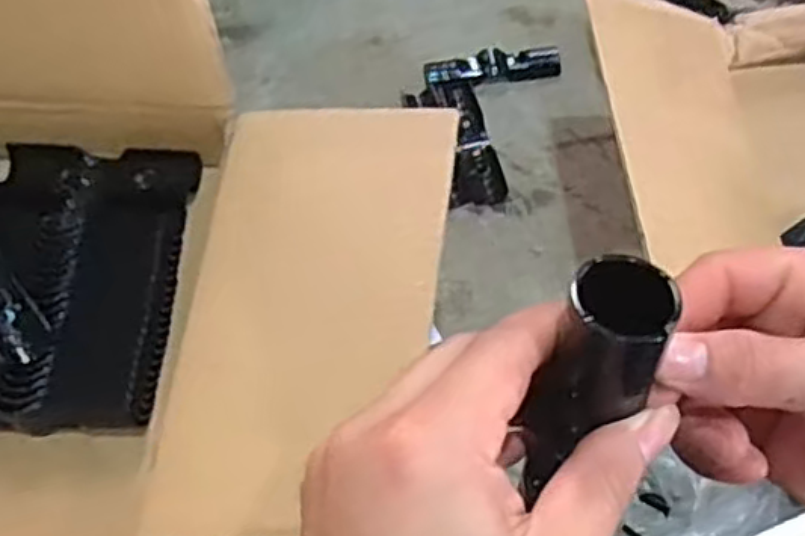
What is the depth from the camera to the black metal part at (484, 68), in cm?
89.1
